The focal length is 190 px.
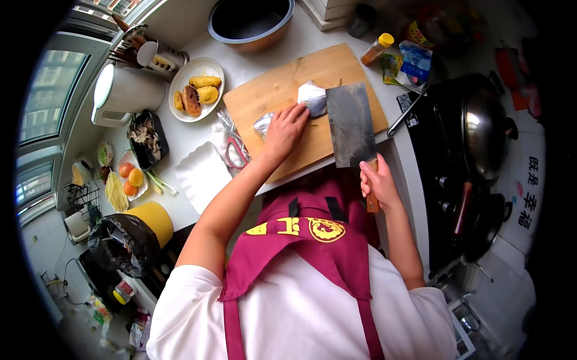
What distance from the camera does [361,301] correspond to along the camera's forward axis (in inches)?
6.75

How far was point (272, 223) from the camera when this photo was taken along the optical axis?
302mm

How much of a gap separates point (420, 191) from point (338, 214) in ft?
1.13

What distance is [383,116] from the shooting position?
18.39 inches

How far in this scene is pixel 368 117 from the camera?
0.37 metres

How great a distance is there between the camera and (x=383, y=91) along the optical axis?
1.527 feet

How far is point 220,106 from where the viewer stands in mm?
461

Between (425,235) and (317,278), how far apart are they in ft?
1.91

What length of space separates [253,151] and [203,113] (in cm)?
19.4

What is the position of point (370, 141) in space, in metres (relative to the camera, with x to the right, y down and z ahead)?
(0.157, -0.082, 0.382)

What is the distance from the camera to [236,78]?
1.503ft

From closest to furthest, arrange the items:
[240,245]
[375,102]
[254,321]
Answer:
[254,321], [240,245], [375,102]

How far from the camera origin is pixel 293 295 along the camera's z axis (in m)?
0.20

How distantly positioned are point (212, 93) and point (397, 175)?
636 mm

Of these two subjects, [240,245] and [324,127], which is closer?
[240,245]

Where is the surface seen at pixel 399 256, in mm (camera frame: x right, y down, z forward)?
(223, 176, 344)

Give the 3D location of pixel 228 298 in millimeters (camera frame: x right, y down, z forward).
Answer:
(-84, 141, 172)

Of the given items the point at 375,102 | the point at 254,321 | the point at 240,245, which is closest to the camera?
the point at 254,321

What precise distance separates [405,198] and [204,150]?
0.67 m

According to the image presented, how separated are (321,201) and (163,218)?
51.2 cm

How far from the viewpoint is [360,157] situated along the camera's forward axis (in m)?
0.40
